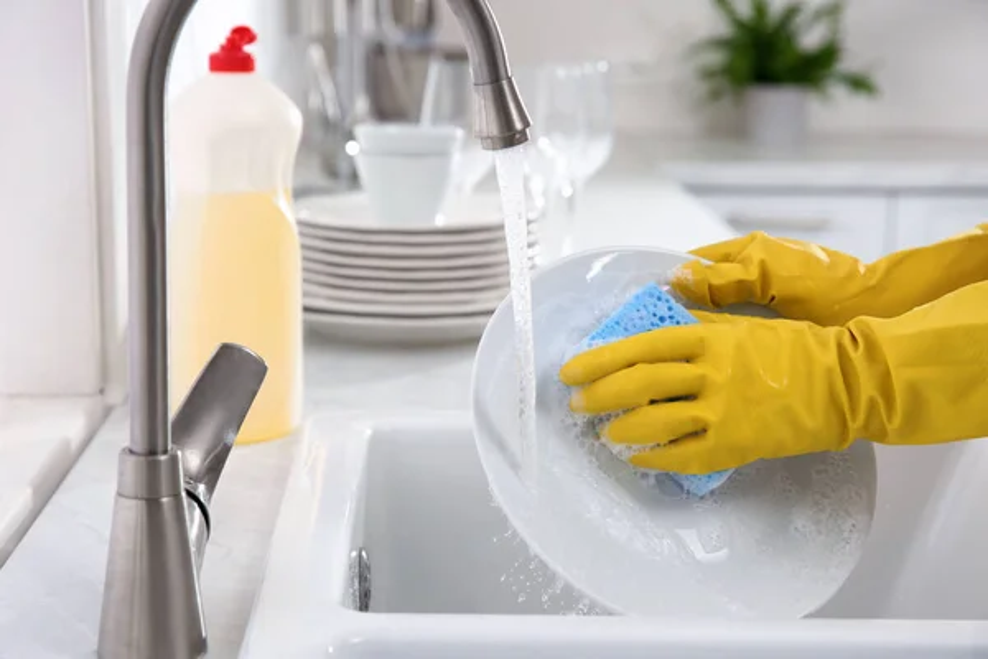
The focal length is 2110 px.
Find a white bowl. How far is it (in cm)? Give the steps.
Location: (641, 519)
Edge pixels: (480, 345), (822, 602)
Size in pixels = √((822 − 480)² + (602 − 345)²) = 428 px
True size ≈ 26.0 cm
Distance from the camera = focal length × true size / size in pixels = 2110 × 26.0 / 428 = 128.2 cm
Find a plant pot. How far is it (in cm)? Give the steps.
Location: (776, 116)
Edge pixels: (745, 107), (806, 122)
Size in pixels = √((806 − 745)² + (122 − 107)²) = 63 px
True size ≈ 9.9 cm
Distance from the camera = focal length × true size / size in pixels = 2110 × 9.9 / 63 = 331.6 cm
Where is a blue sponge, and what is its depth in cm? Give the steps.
Location: (643, 322)
Edge pixels: (631, 297), (707, 493)
Size in pixels = √((707 − 631)² + (493 − 297)²) = 210 px
True size ≈ 12.7 cm
Distance from the camera = focal length × true size / size in pixels = 2110 × 12.7 / 210 = 127.6 cm
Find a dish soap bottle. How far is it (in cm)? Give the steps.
Location: (237, 234)
Edge pixels: (231, 33), (247, 442)
Size in pixels = √((247 − 231)² + (442 − 33)²) = 409 px
True size ≈ 26.1 cm
Distance from the camera = focal length × true size / size in pixels = 2110 × 26.1 / 409 = 134.6 cm
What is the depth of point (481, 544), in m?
1.420
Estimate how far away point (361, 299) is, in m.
1.628
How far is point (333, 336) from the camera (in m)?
1.687
